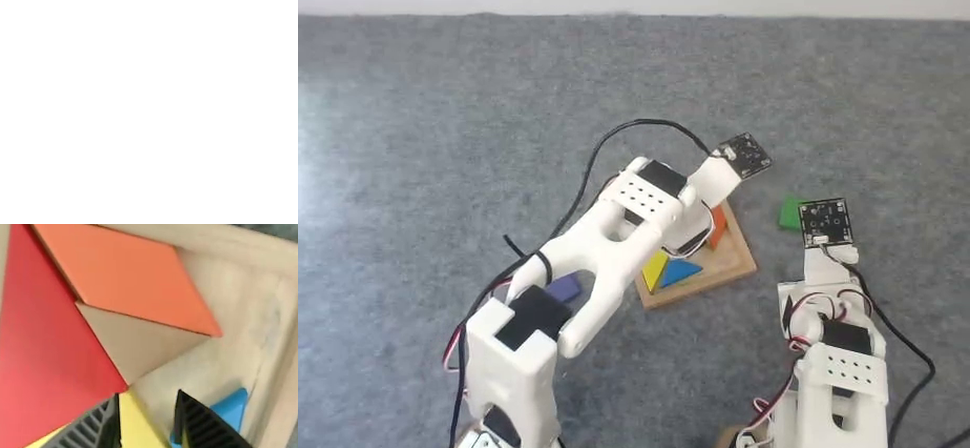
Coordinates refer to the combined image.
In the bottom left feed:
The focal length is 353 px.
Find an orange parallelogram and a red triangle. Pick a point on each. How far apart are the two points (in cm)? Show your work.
Orange parallelogram: at (121, 275), depth ≈ 11.7 cm
Red triangle: at (42, 353), depth ≈ 12.7 cm
Difference across the image ≈ 3.9 cm
Depth difference = 12.7 − 11.7 = 1.0 cm
Straight-line distance = √(difference across the image² + depth difference²) = √(3.9² + 1.0²) = 4.0 cm
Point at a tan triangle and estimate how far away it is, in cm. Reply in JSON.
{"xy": [136, 340], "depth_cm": 12.3}
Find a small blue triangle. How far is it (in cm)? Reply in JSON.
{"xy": [231, 406], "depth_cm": 13.1}
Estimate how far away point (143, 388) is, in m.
0.136
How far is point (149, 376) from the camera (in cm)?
13.5
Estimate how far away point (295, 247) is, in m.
0.112
